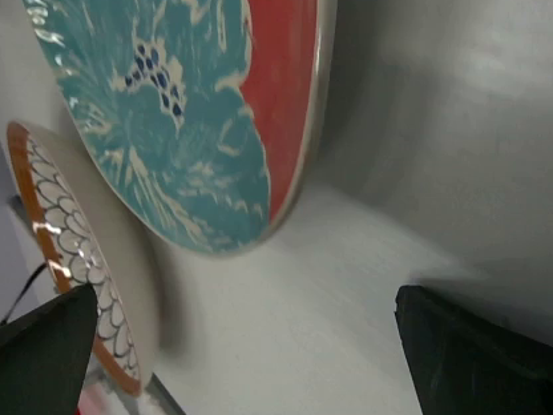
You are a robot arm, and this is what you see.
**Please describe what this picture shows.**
The picture shows a dish with a floral design and a bowl with a scale-like pattern on a pale surface, with dark gripper fingers at the lower edges.

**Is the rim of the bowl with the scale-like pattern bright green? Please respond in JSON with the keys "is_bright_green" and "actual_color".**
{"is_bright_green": false, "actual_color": "orange-brown"}

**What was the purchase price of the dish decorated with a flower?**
The photo cannot show its price.

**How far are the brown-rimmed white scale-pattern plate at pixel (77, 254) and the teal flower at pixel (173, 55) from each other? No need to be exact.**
11 inches.

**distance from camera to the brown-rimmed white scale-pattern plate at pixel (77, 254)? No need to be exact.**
16 inches.

